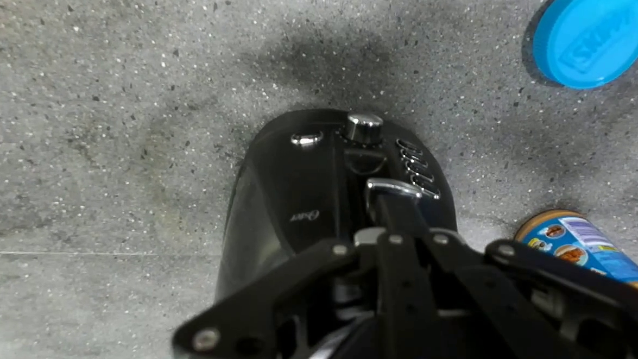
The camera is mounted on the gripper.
<question>Which one is farther, camera-wise: point (137, 64) or the lever located at (393, 187)?</question>
<answer>Point (137, 64) is further.</answer>
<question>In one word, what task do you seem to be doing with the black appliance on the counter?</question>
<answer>Toasting</answer>
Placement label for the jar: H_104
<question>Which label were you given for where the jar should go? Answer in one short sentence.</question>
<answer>The jar should go to H_104.</answer>
<question>Distance between the blue lid located at (592, 34) and point (31, 28) please
No need to be exact.</question>
<answer>About 385 mm apart.</answer>
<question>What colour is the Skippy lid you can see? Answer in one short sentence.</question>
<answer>The Skippy lid is bright blue.</answer>
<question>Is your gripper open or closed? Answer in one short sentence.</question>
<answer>My gripper looks closed.</answer>
<question>How far back from the lens is the blue lid located at (592, 34)? No need to be exact.</question>
<answer>It's 277 mm away.</answer>
<question>Find the distance between point (630, 107) and the camera. No need to be exact.</question>
<answer>Point (630, 107) sits about 323 mm away.</answer>
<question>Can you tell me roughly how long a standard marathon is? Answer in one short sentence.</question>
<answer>A standard marathon is about 42.2 kilometres long.</answer>
